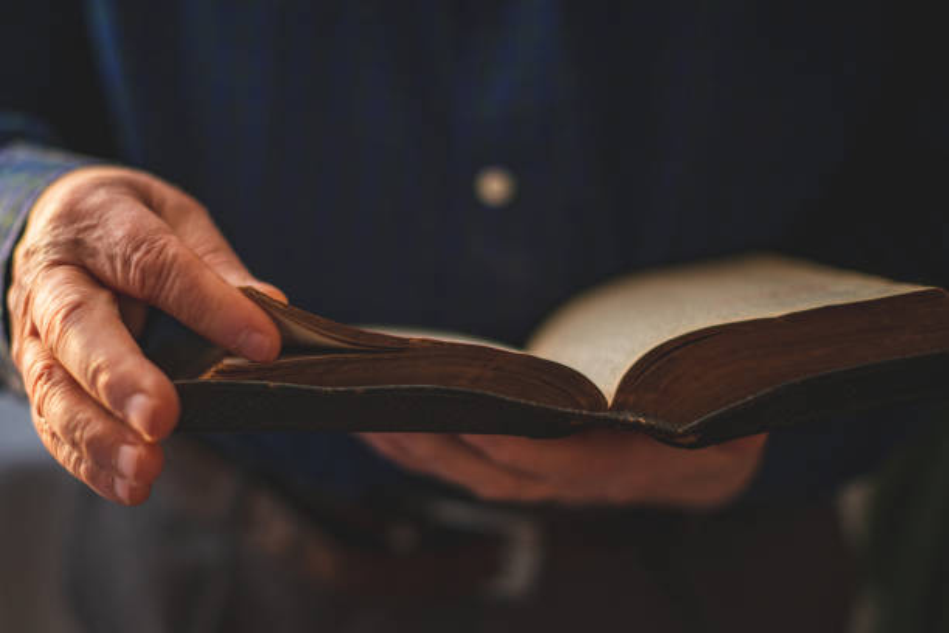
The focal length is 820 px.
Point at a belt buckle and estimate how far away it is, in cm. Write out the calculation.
Pixel: (510, 536)
Opposite edges: (434, 498), (537, 577)
Size in pixels = √((537 − 434)² + (577 − 498)²) = 130 px
Physical size ≈ 5.0 cm
Distance from the camera = focal length × physical size ÷ size in pixels = 820 × 5.0 ÷ 130 = 31.5 cm
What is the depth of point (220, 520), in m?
0.323
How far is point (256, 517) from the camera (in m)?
0.318
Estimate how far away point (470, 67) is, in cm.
23.0
